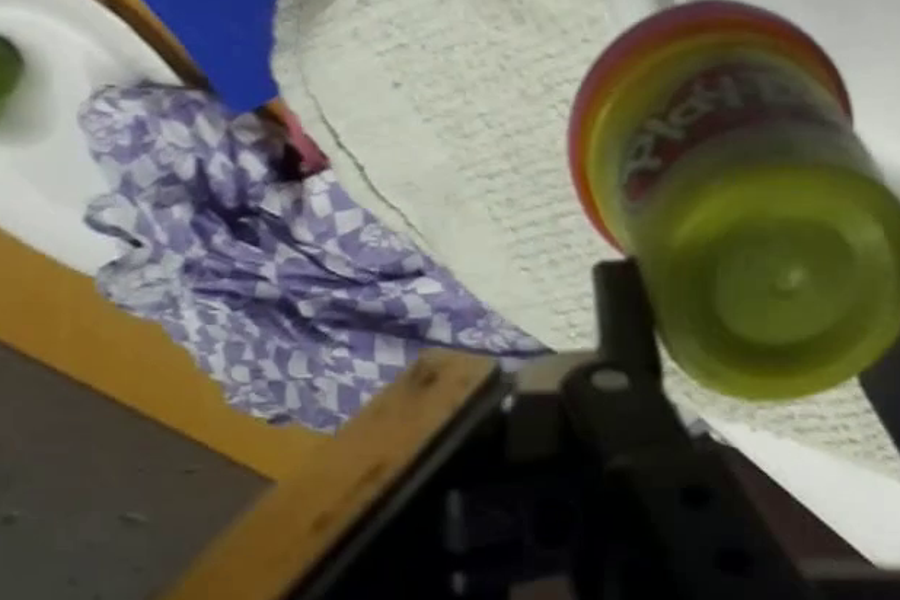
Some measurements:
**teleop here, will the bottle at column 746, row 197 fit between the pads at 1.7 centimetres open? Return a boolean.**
False

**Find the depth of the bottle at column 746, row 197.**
Roughly 135 millimetres.

